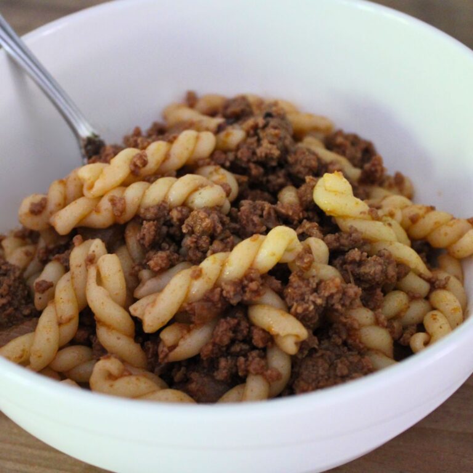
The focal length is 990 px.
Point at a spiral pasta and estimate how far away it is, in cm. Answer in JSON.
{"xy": [139, 201], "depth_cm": 27.0}
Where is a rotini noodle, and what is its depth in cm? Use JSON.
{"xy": [132, 382], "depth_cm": 22.8}
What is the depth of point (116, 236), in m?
0.278
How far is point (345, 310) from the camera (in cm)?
24.2
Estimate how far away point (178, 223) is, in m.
0.264
